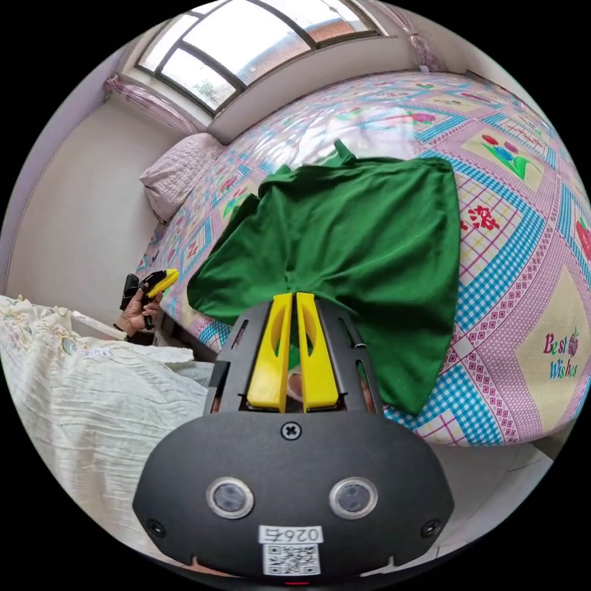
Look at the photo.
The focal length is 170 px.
Operator: Estimate how far the spot at (216, 220) lies from the spot at (191, 180) in the physical scene.
a. 343 centimetres
b. 754 centimetres
c. 156 centimetres
Robot: c. 156 centimetres
Operator: From where the camera sits, does the spot at (229, 203) lie nearer than the spot at (191, 180)?
a. Yes
b. No
Robot: a. Yes
Operator: What is the depth value of the spot at (174, 263)?
a. 132 centimetres
b. 84 centimetres
c. 326 centimetres
d. 207 centimetres
Robot: b. 84 centimetres
Operator: Camera distance of the spot at (221, 327)?
a. 21 centimetres
b. 12 centimetres
c. 39 centimetres
d. 70 centimetres
Robot: c. 39 centimetres
Operator: How far does the camera sit from the spot at (175, 232)?
a. 115 centimetres
b. 54 centimetres
Robot: a. 115 centimetres
Operator: In terms of distance to the camera, which is greater: the spot at (216, 220) or the spot at (189, 159)?
a. the spot at (189, 159)
b. the spot at (216, 220)
Robot: a. the spot at (189, 159)
